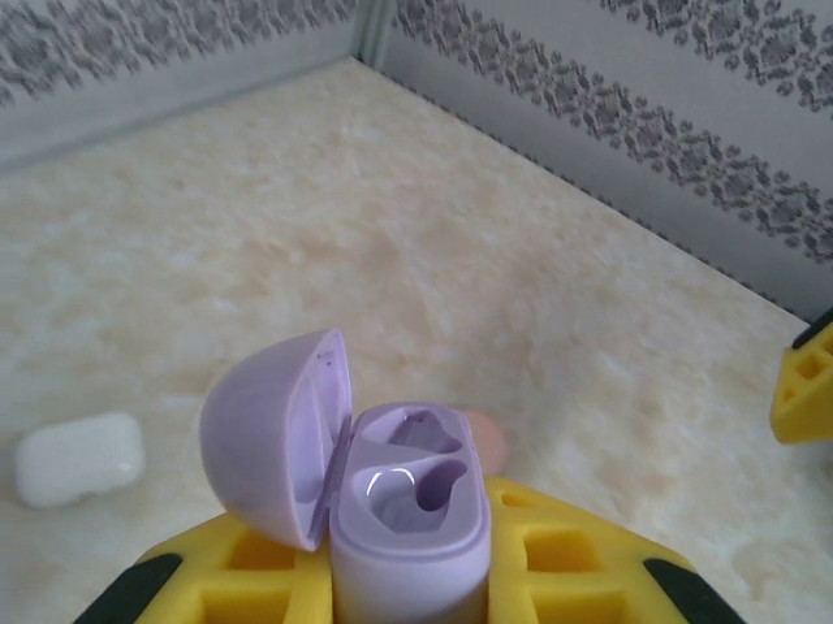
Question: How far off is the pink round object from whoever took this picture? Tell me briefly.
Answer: Looks like 345 mm.

